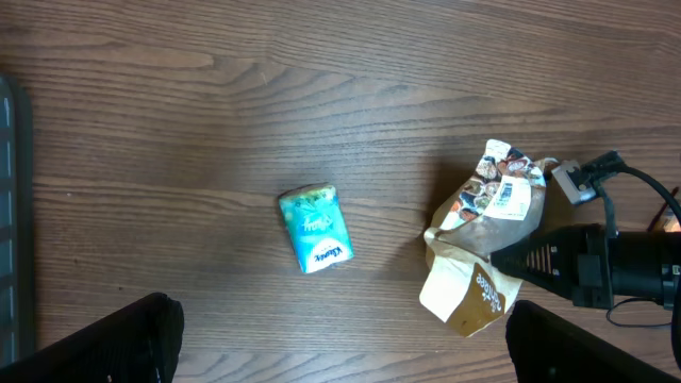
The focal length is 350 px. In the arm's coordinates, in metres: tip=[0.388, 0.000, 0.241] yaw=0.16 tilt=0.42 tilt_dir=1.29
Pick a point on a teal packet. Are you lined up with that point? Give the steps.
Teal packet: pixel (311, 209)
Spot straight below the gripper: (295, 212)
Offset right in the picture ≈ 0.015 m
Offset up in the picture ≈ 0.004 m
Picture right, in the arm's axes = (cos(yaw), sin(yaw)) = (cos(0.16), sin(0.16)) = (0.987, 0.159)
Picture up, in the arm's axes = (-sin(yaw), cos(yaw)) = (-0.159, 0.987)
Move = offset right × picture right + offset up × picture up = 0.015 × (0.987, 0.159) + 0.004 × (-0.159, 0.987) = (0.014, 0.006) m
Target = tip + move = (0.388, 0.000) + (0.014, 0.006) = (0.402, 0.006) m
Length of the move = √(0.014² + 0.006²) = 0.015 m
Lined up (within 0.02 m)? 0.015 < 0.02, so yes
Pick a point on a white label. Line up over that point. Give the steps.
White label: pixel (509, 203)
Spot straight below the gripper: (295, 212)
Offset right in the picture ≈ 0.201 m
Offset up in the picture ≈ 0.008 m
Picture right, in the arm's axes = (cos(yaw), sin(yaw)) = (cos(0.16), sin(0.16)) = (0.987, 0.159)
Picture up, in the arm's axes = (-sin(yaw), cos(yaw)) = (-0.159, 0.987)
Move = offset right × picture right + offset up × picture up = 0.201 × (0.987, 0.159) + 0.008 × (-0.159, 0.987) = (0.197, 0.040) m
Target = tip + move = (0.388, 0.000) + (0.197, 0.040) = (0.585, 0.040) m
Length of the move = √(0.197² + 0.040²) = 0.201 m
Lined up before the move (within 0.02 m)? 0.201 ≥ 0.02, so no
